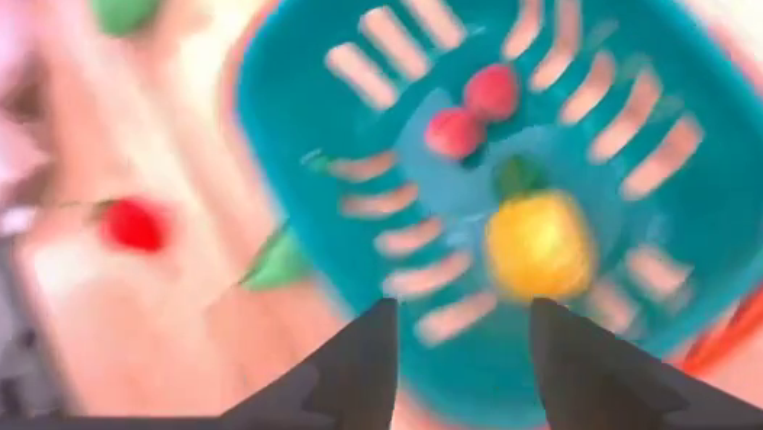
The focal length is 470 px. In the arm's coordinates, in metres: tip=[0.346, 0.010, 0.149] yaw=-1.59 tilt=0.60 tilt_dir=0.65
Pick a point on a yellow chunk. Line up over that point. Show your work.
Yellow chunk: at (538, 244)
Spot straight below the gripper: (558, 293)
Offset right in the picture ~ -0.002 m
Offset up in the picture ~ 0.023 m
Picture right, in the arm's axes = (cos(yaw), sin(yaw)) = (cos(-1.59), sin(-1.59)) = (-0.019, -1.000)
Picture up, in the arm's axes = (-sin(yaw), cos(yaw)) = (1.000, -0.019)
Move = offset right * picture right + offset up * picture up = -0.002 * (-0.019, -1.000) + 0.023 * (1.000, -0.019) = (0.023, 0.002) m
New position = tip + move = (0.346, 0.010) + (0.023, 0.002) = (0.369, 0.012) m
Distance to move = sqrt(0.023**2 + 0.002**2) = 0.023 m
Already lined up (within 0.02 m)? 0.023 >= 0.02, so no
